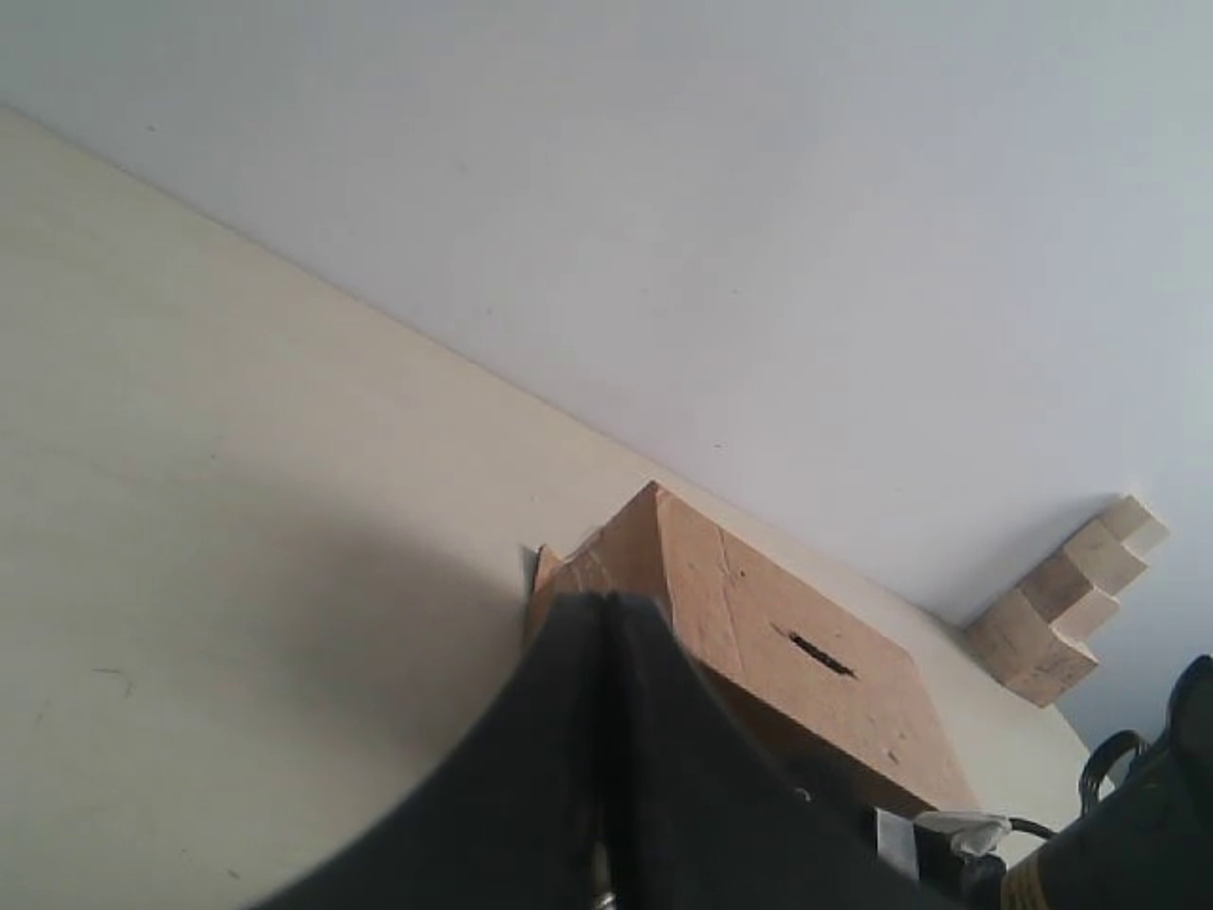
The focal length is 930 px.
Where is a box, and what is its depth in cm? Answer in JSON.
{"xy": [810, 681], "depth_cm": 43.0}
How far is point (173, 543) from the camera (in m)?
0.397
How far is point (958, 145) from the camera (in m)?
0.703
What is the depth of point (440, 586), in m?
0.491
